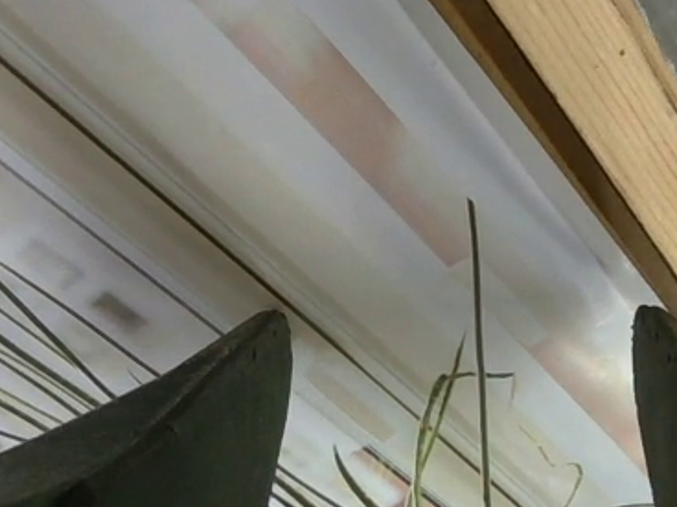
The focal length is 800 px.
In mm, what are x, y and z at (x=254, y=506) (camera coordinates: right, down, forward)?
(-12, 39, 128)

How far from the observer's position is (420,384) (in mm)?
168

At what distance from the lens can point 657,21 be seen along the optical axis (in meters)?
0.130

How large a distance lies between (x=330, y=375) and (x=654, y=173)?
0.076 metres

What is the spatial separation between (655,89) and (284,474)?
113mm

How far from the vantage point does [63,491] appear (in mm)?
74

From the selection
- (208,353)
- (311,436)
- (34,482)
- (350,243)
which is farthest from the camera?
(311,436)

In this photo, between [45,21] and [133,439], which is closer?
[133,439]

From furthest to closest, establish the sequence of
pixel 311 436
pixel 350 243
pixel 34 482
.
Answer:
pixel 311 436 → pixel 350 243 → pixel 34 482

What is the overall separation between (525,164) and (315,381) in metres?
0.063

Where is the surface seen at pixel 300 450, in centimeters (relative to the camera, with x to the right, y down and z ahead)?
(-0.7, 4.3, 17.7)

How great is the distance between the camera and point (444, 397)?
0.171 m

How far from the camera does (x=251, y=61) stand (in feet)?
0.430

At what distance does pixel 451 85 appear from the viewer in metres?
0.133

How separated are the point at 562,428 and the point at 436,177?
7.2 cm

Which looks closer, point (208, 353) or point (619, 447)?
point (208, 353)

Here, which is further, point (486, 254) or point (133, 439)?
point (486, 254)

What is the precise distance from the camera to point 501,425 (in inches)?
6.91

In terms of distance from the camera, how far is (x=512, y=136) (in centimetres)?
13.9

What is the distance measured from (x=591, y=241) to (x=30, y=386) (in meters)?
0.113

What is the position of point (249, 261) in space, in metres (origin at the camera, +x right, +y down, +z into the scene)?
(-0.016, 0.001, 0.151)

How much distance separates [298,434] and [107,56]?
0.284 feet

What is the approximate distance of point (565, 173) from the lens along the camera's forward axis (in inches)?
5.62
